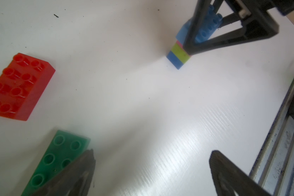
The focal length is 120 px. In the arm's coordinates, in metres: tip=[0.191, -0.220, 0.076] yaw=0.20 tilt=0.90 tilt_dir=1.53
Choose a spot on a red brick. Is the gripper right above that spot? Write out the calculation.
Red brick: pixel (16, 86)
Where the gripper would land: (137, 150)
Offset right in the image ≈ -0.131 m
Offset up in the image ≈ 0.059 m
Image right, in the arm's axes = (cos(yaw), sin(yaw)) = (cos(0.20), sin(0.20)) = (0.980, 0.199)
Image up, in the arm's axes = (-sin(yaw), cos(yaw)) = (-0.199, 0.980)
Move = offset right * image right + offset up * image up = -0.131 * (0.980, 0.199) + 0.059 * (-0.199, 0.980) = (-0.140, 0.032) m
New position = tip + move = (0.191, -0.220) + (-0.140, 0.032) = (0.051, -0.188) m
Length of the move = sqrt((-0.140)^2 + 0.032^2) = 0.144 m
Lined up (within 0.02 m)? 0.144 >= 0.02, so no
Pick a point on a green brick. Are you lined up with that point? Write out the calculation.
Green brick: pixel (56, 160)
Where the gripper would land: (137, 150)
Offset right in the image ≈ -0.081 m
Offset up in the image ≈ -0.005 m
Image right, in the arm's axes = (cos(yaw), sin(yaw)) = (cos(0.20), sin(0.20)) = (0.980, 0.199)
Image up, in the arm's axes = (-sin(yaw), cos(yaw)) = (-0.199, 0.980)
Move = offset right * image right + offset up * image up = -0.081 * (0.980, 0.199) + (-0.005) * (-0.199, 0.980) = (-0.078, -0.021) m
New position = tip + move = (0.191, -0.220) + (-0.078, -0.021) = (0.113, -0.241) m
Length of the move = sqrt((-0.078)^2 + (-0.021)^2) = 0.081 m
Lined up (within 0.02 m)? 0.081 >= 0.02, so no
